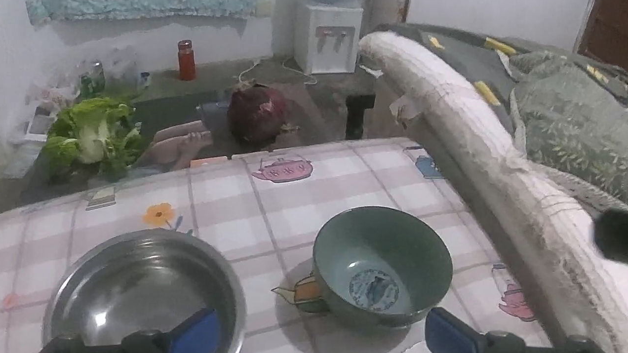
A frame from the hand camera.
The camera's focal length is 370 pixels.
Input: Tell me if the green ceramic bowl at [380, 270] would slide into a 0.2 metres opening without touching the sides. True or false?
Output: True
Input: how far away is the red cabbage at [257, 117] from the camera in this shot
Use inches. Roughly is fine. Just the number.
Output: 21
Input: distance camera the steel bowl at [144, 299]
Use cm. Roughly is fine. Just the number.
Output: 29
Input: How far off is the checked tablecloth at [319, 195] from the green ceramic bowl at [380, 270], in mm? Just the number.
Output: 123
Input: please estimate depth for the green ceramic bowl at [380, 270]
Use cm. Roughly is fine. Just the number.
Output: 35
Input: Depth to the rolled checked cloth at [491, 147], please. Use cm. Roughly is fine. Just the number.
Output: 43
